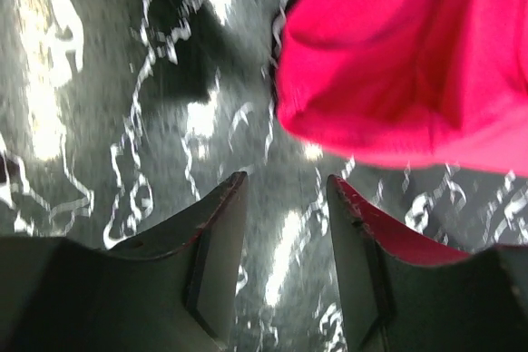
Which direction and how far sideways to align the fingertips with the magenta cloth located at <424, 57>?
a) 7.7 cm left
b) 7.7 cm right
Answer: b
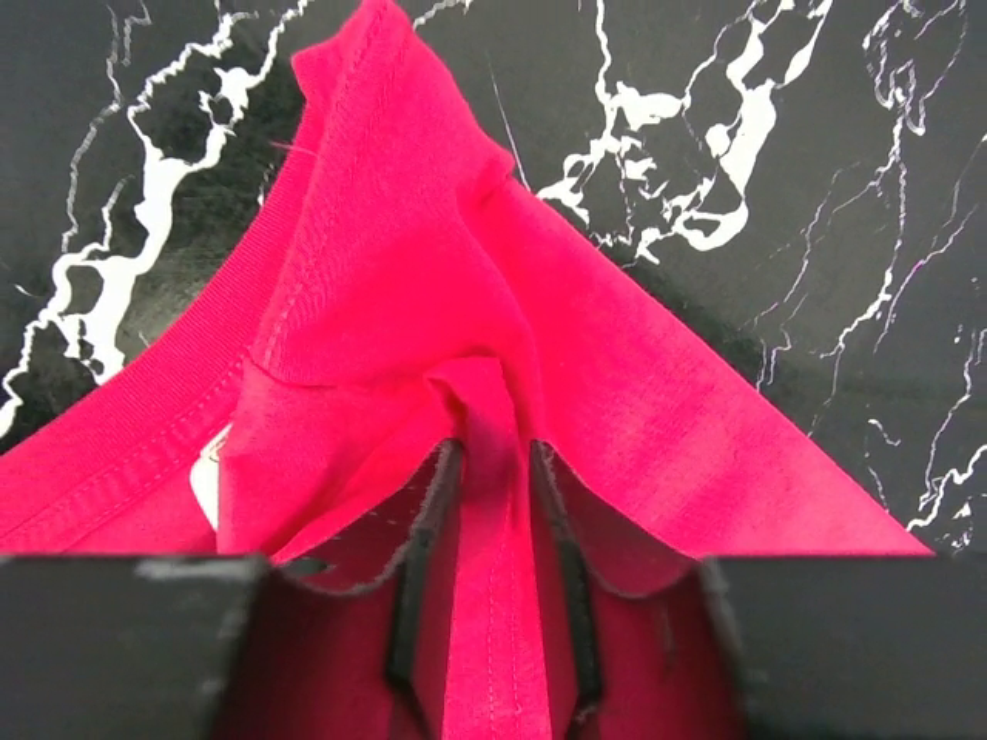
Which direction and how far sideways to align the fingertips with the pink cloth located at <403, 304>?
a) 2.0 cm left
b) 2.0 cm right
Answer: a
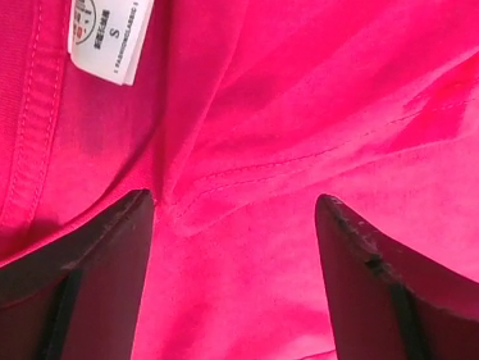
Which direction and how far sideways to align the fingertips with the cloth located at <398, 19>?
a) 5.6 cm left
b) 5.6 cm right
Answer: b
